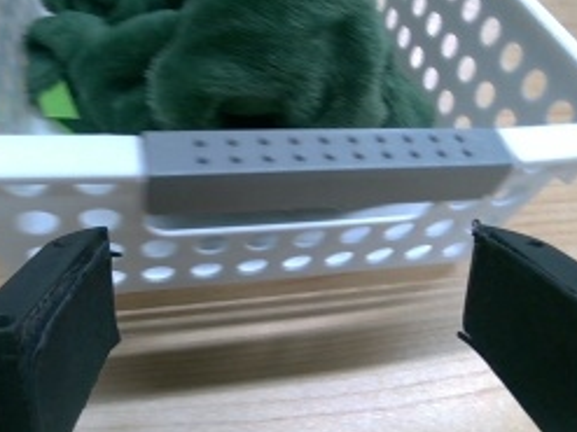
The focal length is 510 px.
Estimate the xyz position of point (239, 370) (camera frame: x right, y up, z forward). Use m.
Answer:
(-0.015, -0.046, 0.151)

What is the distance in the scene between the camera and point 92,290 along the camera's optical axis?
0.082 m

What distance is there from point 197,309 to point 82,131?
80 mm

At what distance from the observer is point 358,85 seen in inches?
5.41

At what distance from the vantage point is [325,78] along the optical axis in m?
0.135

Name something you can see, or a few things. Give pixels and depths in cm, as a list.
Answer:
- green cloth (246, 38): 12.3 cm

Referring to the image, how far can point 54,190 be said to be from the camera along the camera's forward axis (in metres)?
0.084

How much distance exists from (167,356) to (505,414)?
106 mm

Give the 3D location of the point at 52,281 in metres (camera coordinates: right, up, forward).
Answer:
(-0.035, -0.010, 0.072)

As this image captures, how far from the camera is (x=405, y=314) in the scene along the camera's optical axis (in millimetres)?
176

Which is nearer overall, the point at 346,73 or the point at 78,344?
the point at 78,344

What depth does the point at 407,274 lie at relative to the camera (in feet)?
0.613

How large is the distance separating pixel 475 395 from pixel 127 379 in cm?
10.7

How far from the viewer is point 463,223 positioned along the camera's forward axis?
15.7 centimetres

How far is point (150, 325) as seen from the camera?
0.501 ft

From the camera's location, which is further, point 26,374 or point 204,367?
point 204,367

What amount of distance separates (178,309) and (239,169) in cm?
7.6

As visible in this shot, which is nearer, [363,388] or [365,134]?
[365,134]
